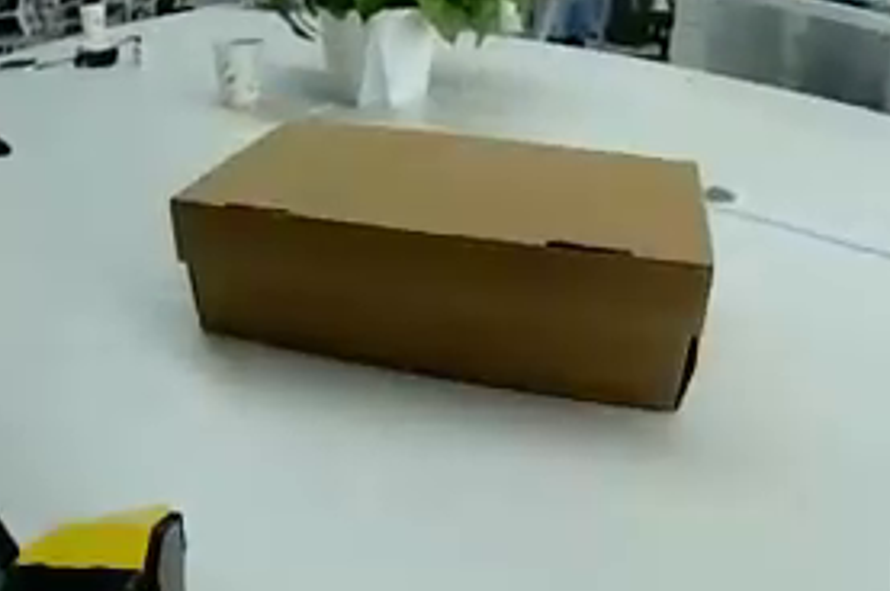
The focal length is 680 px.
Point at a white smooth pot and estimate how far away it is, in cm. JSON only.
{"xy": [374, 52], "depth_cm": 80.6}
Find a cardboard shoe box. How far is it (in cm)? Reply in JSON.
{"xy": [531, 268], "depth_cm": 32.4}
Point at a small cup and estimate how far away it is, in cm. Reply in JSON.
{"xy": [239, 59], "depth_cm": 80.9}
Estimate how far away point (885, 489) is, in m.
0.292
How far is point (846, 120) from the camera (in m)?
0.966
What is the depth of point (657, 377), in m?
0.341
